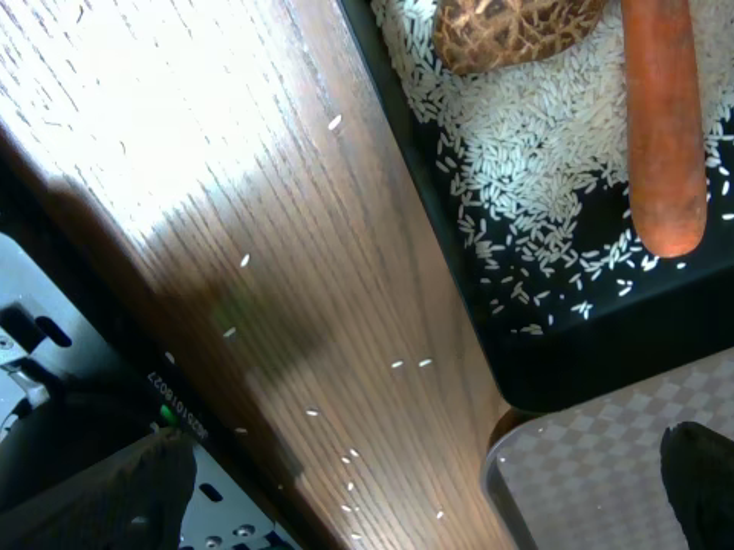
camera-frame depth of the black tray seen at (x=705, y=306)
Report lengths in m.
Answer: 0.244
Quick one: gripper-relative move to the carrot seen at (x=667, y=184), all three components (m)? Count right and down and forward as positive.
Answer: [0.091, -0.021, 0.114]
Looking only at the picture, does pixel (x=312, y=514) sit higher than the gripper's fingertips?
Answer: no
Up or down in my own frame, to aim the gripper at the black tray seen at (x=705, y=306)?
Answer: down
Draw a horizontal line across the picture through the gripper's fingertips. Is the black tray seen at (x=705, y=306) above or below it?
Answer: above
